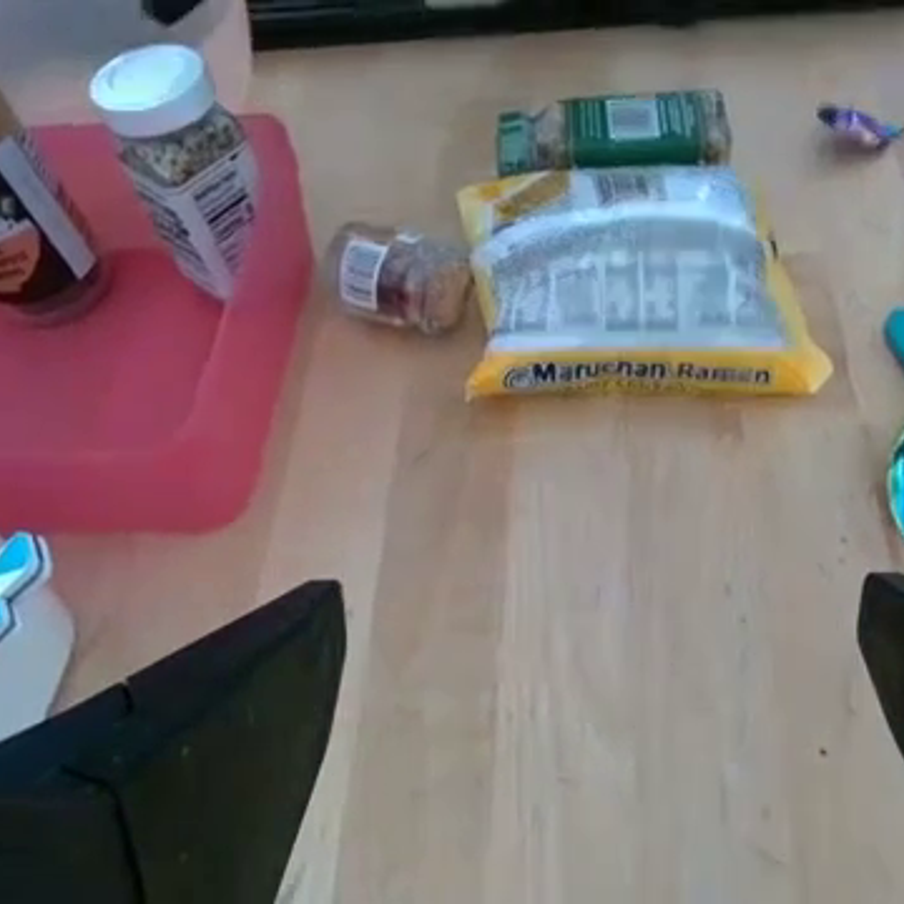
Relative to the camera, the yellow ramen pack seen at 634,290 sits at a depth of 0.32 m.
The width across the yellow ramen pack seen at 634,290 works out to 0.13 m.
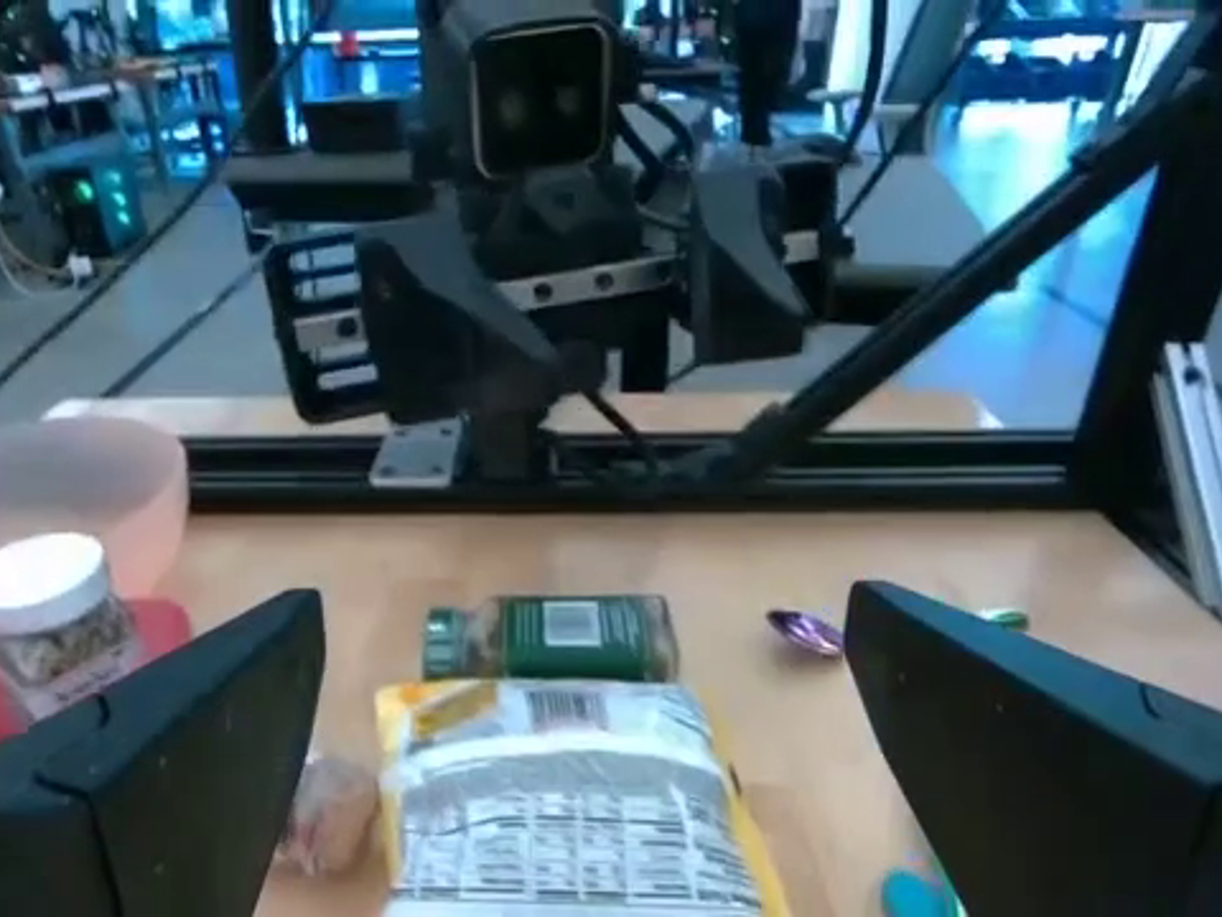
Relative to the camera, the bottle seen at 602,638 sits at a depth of 0.34 m.
